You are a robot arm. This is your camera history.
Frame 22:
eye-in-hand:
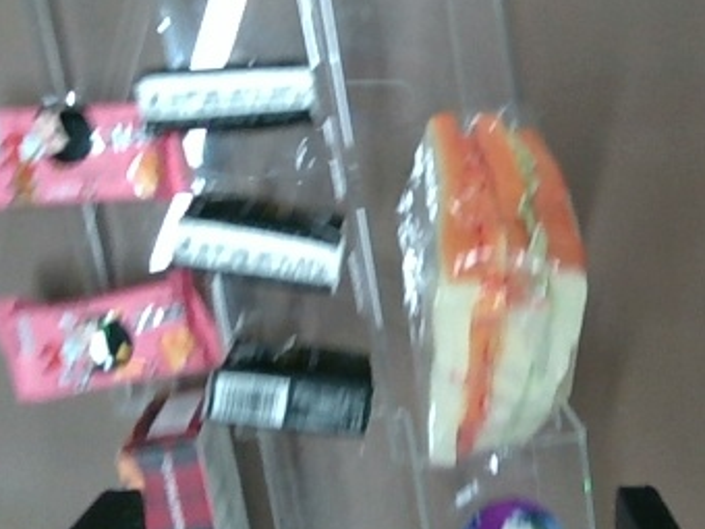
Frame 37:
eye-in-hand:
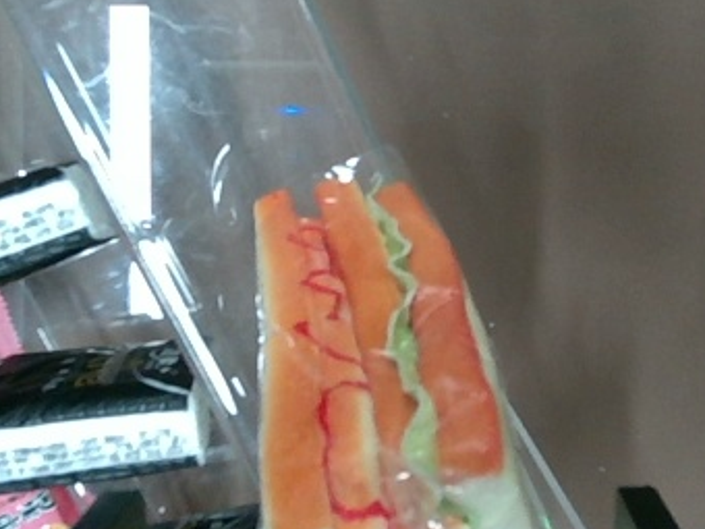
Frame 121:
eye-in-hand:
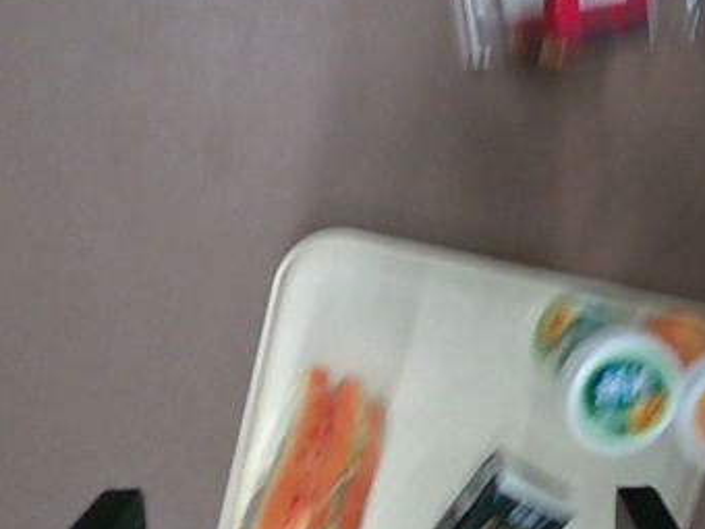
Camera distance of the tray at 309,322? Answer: I'd estimate 0.432 m.
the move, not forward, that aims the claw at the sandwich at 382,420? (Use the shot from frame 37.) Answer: 0.001 m left and 0.014 m up in the gripper frame.
